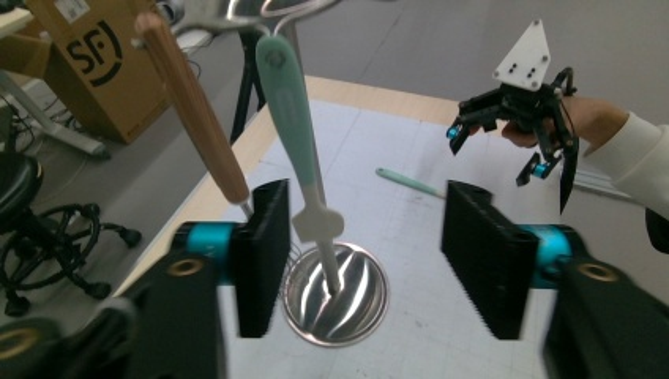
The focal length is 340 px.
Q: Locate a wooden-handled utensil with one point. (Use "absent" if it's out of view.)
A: (193,111)
